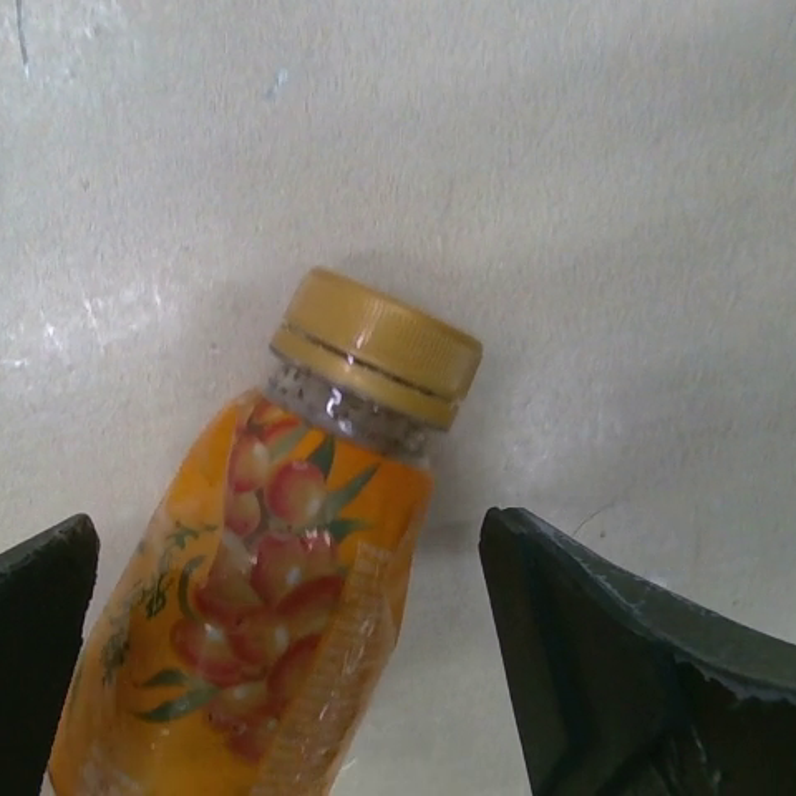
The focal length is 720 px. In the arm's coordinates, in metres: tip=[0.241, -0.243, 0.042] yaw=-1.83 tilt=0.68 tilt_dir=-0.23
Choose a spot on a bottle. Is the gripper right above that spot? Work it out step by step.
Bottle: at (242, 639)
Spot straight below the gripper: (302, 519)
Error right in the image: about -0.009 m
Error up in the image: about -0.011 m
Image right, in the arm's axes = (cos(yaw), sin(yaw)) = (cos(-1.83), sin(-1.83)) = (-0.256, -0.967)
Image up, in the arm's axes = (-sin(yaw), cos(yaw)) = (0.967, -0.256)
Move = error right * image right + error up * image up = -0.009 * (-0.256, -0.967) + (-0.011) * (0.967, -0.256) = (-0.008, 0.012) m
Goal = tip + move = (0.241, -0.243) + (-0.008, 0.012) = (0.233, -0.231) m
Distance to move = sqrt((-0.008)^2 + 0.012^2) = 0.014 m
Lined up (within 0.02 m)? 0.014 < 0.02, so yes
